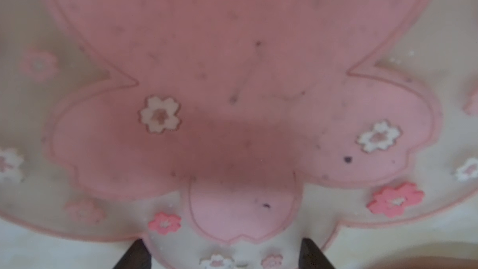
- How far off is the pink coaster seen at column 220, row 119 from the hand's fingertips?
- About 2.1 in.
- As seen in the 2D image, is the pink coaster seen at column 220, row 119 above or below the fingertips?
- Above.
